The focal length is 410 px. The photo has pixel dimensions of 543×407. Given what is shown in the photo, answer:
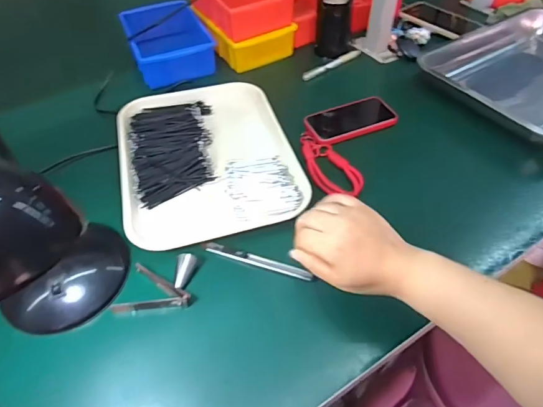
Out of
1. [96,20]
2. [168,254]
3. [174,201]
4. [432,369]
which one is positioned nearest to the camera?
[168,254]

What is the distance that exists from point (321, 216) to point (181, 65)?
0.436 metres

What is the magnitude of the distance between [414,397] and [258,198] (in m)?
0.497

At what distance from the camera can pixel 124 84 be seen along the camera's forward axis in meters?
0.697

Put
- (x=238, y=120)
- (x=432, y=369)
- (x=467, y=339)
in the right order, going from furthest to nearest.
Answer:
(x=432, y=369) > (x=238, y=120) > (x=467, y=339)

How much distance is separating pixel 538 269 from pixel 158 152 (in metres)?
1.300

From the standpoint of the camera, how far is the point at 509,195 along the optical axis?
2.204ft

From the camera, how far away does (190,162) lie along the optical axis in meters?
0.547

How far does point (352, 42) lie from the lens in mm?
793

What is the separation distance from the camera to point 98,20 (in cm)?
112.6

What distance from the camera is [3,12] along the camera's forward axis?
3.200 ft

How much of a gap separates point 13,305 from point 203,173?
0.837 feet

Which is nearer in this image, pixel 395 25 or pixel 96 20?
pixel 395 25

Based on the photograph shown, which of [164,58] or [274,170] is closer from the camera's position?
[274,170]

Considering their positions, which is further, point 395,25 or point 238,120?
point 395,25

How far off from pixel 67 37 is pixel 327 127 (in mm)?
769

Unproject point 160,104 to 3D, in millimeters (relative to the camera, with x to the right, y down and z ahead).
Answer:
(-178, -159, 651)

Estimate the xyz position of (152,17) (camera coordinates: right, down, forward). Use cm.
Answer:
(-22.2, -34.8, 74.8)

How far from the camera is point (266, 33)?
0.700 meters

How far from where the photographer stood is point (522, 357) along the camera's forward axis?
1.024 feet

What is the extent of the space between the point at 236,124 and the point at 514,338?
445mm

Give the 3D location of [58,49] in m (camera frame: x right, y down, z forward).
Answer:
(-0.577, -0.419, 1.089)

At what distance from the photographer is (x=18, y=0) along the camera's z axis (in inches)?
39.03
